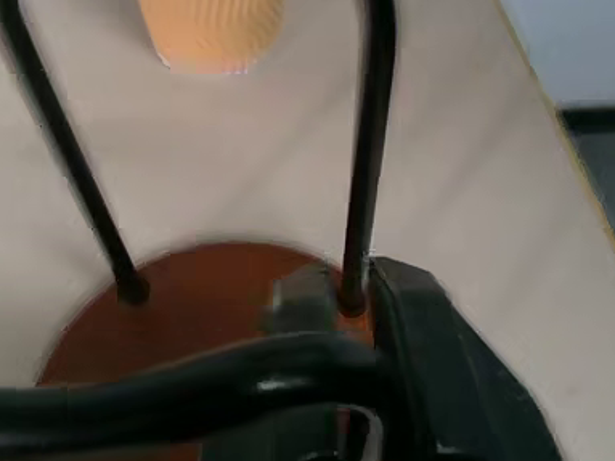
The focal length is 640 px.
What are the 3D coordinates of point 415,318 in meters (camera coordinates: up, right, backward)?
(-0.011, 0.013, -0.077)

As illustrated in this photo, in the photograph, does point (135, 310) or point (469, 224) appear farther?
point (469, 224)

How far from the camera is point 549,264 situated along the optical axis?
0.21 metres

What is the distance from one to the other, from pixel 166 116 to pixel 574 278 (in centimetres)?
14.8

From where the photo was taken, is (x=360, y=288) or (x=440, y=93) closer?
(x=360, y=288)

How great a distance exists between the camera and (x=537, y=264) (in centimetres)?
20.7

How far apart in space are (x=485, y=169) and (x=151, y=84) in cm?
12.6

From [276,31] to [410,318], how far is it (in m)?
0.20

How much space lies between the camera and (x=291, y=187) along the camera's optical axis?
0.21m

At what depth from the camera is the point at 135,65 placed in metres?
0.24

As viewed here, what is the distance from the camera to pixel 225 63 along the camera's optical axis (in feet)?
0.78

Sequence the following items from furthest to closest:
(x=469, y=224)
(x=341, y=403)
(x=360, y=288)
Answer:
(x=469, y=224) → (x=360, y=288) → (x=341, y=403)

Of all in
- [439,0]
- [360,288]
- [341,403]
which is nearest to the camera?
[341,403]

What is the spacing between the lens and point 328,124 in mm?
230

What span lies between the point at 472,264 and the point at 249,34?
0.382 feet

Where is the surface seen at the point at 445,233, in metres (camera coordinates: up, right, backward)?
(-0.001, 0.045, -0.209)

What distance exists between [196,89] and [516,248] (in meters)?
0.13

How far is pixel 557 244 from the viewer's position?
0.21m

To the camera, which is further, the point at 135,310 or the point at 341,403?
the point at 135,310

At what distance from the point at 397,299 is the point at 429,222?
0.13 meters

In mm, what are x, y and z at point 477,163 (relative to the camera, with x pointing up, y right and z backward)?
(24, 60, -226)

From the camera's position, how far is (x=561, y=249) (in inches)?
8.27

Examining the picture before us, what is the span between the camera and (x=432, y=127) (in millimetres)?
233
